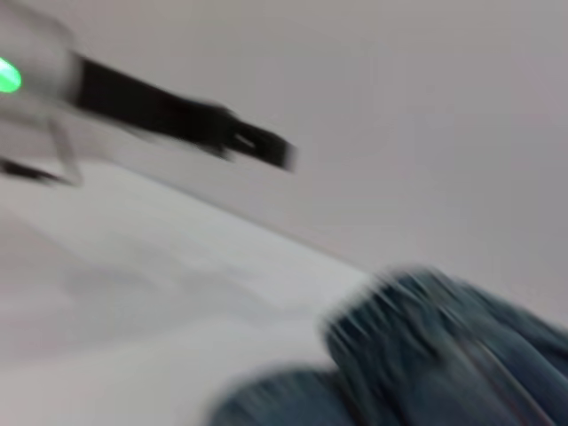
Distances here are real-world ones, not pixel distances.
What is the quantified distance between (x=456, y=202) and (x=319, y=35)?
0.626 ft

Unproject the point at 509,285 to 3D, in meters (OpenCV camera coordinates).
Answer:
(0.179, 0.057, 0.440)

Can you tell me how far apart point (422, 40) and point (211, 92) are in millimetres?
245

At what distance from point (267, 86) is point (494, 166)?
0.756 feet

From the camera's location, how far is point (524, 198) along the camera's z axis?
42.4 cm

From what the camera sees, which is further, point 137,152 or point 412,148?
point 137,152

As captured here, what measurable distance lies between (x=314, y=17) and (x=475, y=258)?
253 mm

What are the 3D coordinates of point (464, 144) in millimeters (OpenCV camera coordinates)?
(141, -57, 435)

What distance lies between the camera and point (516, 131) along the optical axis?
0.42m

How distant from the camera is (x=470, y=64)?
0.42 meters

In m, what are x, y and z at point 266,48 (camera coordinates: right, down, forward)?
(-0.022, -0.162, 0.524)

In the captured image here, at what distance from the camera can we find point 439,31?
0.42 metres

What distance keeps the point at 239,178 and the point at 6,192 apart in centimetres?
22.4

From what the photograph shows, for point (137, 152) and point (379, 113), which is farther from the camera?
point (137, 152)

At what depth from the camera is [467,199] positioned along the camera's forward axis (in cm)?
44.4

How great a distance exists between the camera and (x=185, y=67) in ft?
1.97

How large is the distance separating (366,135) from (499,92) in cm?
11.3

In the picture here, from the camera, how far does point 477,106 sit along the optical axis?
0.42 metres

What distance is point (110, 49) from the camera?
0.67 meters

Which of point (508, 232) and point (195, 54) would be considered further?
point (195, 54)

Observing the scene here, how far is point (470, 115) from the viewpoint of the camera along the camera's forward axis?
0.43 metres
